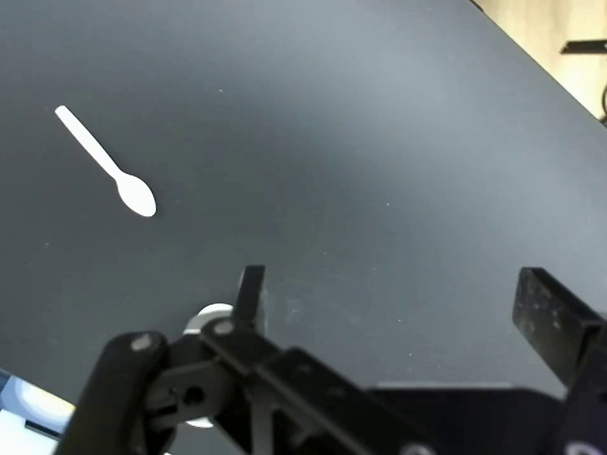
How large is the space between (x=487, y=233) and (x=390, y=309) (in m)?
0.15

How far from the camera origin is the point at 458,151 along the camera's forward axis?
1.734 feet

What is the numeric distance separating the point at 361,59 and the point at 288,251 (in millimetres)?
234

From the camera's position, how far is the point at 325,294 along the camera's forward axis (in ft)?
1.93

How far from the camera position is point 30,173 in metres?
0.52

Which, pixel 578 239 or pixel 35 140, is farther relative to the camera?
pixel 578 239

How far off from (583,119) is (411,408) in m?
0.54

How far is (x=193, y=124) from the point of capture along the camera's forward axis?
50.5 cm

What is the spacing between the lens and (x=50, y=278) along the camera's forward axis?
568 millimetres

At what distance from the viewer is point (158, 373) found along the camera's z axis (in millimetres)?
101

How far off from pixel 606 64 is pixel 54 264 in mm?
1468

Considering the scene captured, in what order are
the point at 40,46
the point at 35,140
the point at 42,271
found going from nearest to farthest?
the point at 40,46, the point at 35,140, the point at 42,271

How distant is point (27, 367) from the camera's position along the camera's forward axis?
0.61 meters

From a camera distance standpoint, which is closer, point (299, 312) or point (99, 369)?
point (99, 369)

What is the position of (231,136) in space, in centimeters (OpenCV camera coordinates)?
(-7.9, -10.0, 51.1)

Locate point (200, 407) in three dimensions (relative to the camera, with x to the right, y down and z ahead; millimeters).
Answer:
(-26, 45, 116)

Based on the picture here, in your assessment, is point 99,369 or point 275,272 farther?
point 275,272

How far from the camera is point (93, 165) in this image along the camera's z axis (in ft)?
1.70

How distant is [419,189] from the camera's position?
1.783ft

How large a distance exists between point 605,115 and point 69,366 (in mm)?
1498

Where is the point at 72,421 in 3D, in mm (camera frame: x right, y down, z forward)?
(-43, 36, 86)

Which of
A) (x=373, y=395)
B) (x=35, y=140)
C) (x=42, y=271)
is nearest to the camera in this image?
(x=373, y=395)

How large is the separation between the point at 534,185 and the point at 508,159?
0.159 feet
